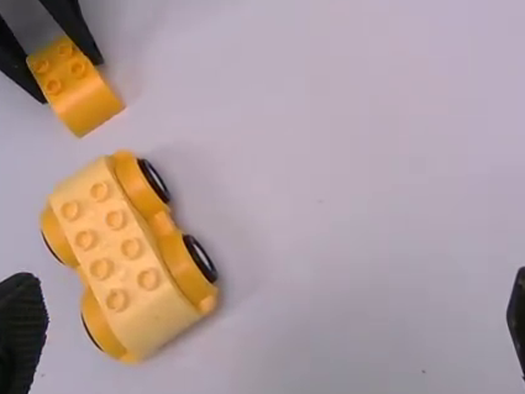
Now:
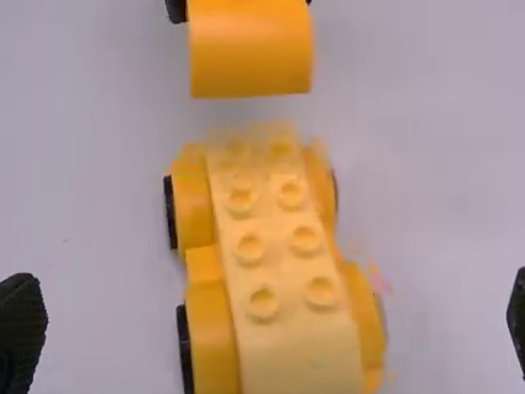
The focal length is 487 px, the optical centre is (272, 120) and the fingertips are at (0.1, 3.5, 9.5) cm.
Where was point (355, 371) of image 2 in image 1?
[183, 309]
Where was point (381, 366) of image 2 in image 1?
[210, 293]
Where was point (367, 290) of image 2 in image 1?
[185, 252]
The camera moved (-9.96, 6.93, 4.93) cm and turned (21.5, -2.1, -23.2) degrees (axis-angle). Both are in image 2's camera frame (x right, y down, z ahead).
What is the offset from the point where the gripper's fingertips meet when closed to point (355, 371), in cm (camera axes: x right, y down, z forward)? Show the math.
In image 1: (183, 309)
Lens distortion: small
Without the rotation = (183, 309) rotated by (-21.5, 2.1, 23.2) degrees = (57, 493)
Disparity in x = 57 - 355 = -298 px
Pixels from centre = 57 - 272 = -215 px
Depth = (focal length · move right - pixels from centre · move ahead) / disparity = (487 · (-9.96) - (-215) · 4.93) / (-298) = (-4850.52 - (-1059.95)) / (-298) = -3790.57 / (-298) = 12.7 cm
Right of the camera = (x - centre x) · depth / focal length = (355 - 272) · 12.7 / 487 = 2.2 cm
Down from the camera = (y - centre y) · depth / focal length = (371 - 120) · 12.7 / 487 = 6.5 cm
From the fingertips = (right, down, depth) - fingertips = (2.2, 6.5, 12.7) - (0.1, 3.5, 9.5) = (2.1, 3.0, 3.2) cm
Would closing now pinch that exact spot? no
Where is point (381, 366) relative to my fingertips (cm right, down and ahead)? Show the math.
In image 1: (210, 293)
Lens distortion: small
Without the rotation = (210, 293) rotated by (-21.5, 2.1, 23.2) degrees = (97, 487)
Disparity in x = 97 - 381 = -284 px
Pixels from centre = 97 - 272 = -175 px
Depth = (focal length · move right - pixels from centre · move ahead) / disparity = (487 · (-9.96) - (-175) · 4.93) / (-284) = (-4850.52 - (-862.75)) / (-284) = -3987.77 / (-284) = 14.0 cm
Right of the camera = (x - centre x) · depth / focal length = (381 - 272) · 14.0 / 487 = 3.1 cm
Down from the camera = (y - centre y) · depth / focal length = (366 - 120) · 14.0 / 487 = 7.1 cm
From the fingertips = (right, down, depth) - fingertips = (3.1, 7.1, 14.0) - (0.1, 3.5, 9.5) = (3.0, 3.6, 4.5) cm
Would closing now pinch that exact spot? no
